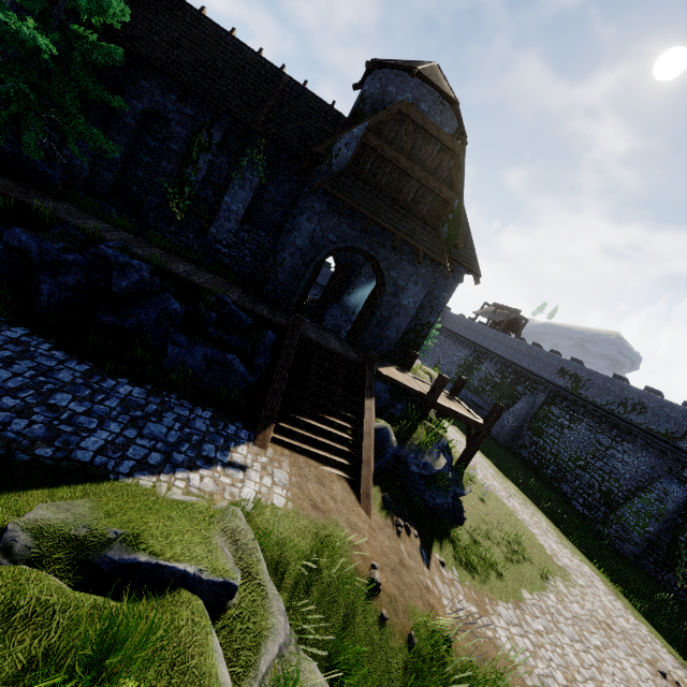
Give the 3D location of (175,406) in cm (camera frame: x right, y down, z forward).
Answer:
(-385, 144, 787)

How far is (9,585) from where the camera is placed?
3.34 meters

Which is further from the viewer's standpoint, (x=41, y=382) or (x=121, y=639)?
(x=41, y=382)

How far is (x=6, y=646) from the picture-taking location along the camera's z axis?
2959mm

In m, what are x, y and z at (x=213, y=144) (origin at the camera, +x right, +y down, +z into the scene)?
(-5.43, -8.30, 14.31)

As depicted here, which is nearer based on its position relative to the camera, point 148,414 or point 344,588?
point 344,588

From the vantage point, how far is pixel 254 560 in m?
4.96

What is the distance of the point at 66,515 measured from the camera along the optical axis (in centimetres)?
422

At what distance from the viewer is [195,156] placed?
46.9 feet

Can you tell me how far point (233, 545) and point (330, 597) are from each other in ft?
7.97

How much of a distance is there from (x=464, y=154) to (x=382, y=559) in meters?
14.1

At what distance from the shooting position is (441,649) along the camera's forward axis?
22.8 ft

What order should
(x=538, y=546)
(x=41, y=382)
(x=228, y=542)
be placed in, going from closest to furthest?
(x=228, y=542), (x=41, y=382), (x=538, y=546)

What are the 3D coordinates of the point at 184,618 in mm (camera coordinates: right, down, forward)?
(-1716, 2964, 3697)

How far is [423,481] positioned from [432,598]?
145 inches

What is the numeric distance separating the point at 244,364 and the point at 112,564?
19.3 feet

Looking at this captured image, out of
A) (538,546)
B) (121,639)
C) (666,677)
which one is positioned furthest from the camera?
(538,546)

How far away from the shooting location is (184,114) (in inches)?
551

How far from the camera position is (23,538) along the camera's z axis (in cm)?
383

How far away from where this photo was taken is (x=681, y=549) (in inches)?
819

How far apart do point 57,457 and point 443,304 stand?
16842mm

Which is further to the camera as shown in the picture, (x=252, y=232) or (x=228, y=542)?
(x=252, y=232)

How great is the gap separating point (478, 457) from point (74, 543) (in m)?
25.2
